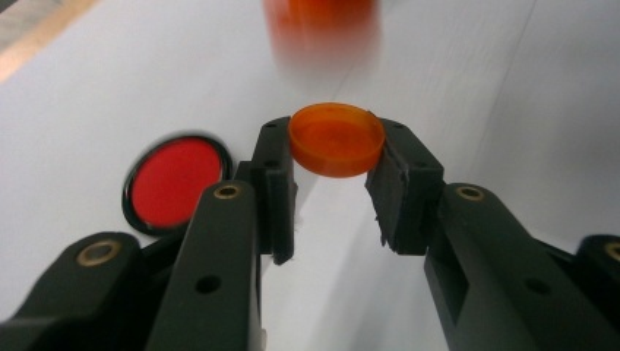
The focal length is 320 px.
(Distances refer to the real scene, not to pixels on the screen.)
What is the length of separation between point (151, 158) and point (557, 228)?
22.3 centimetres

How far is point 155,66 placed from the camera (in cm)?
26.2

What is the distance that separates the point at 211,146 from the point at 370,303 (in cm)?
12.5

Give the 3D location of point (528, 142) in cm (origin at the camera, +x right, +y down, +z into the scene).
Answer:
(12.0, -1.8, 17.3)

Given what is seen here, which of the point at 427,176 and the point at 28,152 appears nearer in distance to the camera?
the point at 427,176

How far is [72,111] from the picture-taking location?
0.251m

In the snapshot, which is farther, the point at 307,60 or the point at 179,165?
the point at 307,60

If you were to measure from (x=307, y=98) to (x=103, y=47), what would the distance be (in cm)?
21.4

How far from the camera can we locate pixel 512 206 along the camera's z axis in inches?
6.18

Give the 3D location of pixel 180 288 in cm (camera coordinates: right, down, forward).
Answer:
(-1.9, 1.7, 4.8)

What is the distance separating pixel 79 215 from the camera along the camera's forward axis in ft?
0.651

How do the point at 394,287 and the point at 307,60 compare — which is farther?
the point at 307,60

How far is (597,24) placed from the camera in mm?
207

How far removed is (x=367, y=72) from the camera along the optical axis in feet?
0.719

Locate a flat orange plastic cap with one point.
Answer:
(337, 138)

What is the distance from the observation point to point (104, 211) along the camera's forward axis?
0.646 feet

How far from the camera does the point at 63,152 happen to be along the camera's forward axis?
229 mm

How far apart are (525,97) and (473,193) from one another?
15.3 centimetres
